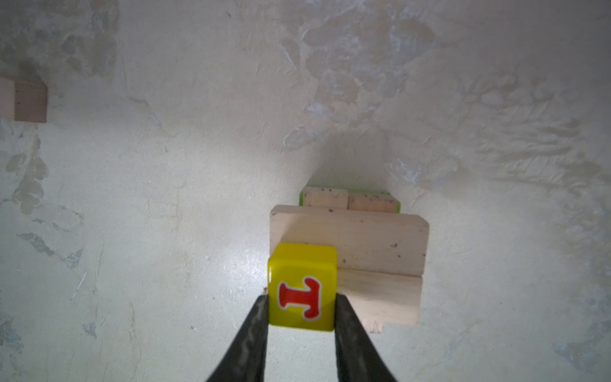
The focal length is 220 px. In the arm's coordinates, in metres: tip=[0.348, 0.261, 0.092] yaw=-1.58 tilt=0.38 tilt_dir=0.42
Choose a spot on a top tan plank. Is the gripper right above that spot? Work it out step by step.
Top tan plank: at (363, 238)
Spot straight below the gripper: (299, 311)
Gap right in the image ≈ 0.028 m
Gap up in the image ≈ 0.027 m
Image right, in the arm's axes = (cos(yaw), sin(yaw)) = (cos(-1.58), sin(-1.58)) = (-0.009, -1.000)
Image up, in the arm's axes = (-sin(yaw), cos(yaw)) = (1.000, -0.009)
Move = gap right × image right + gap up × image up = 0.028 × (-0.009, -1.000) + 0.027 × (1.000, -0.009) = (0.027, -0.028) m
Target = tip + move = (0.348, 0.261) + (0.027, -0.028) = (0.375, 0.233) m
Distance to move = √(0.027² + (-0.028)²) = 0.039 m
Lined up (within 0.02 m)? 0.039 ≥ 0.02, so no
